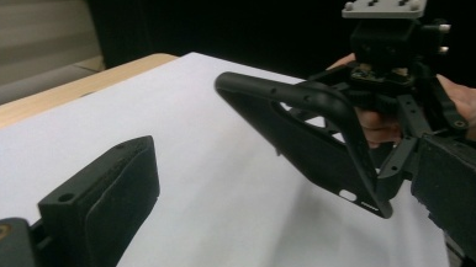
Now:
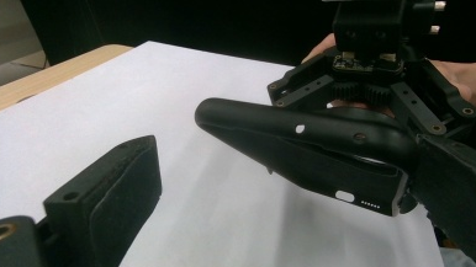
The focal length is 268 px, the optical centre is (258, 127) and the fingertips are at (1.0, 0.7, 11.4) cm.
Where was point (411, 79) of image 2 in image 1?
[422, 96]
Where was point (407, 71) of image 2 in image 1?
[418, 88]
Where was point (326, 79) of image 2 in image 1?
[342, 85]
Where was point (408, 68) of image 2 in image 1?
[420, 84]
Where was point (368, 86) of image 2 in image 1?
[378, 96]
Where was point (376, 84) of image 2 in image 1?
[386, 94]
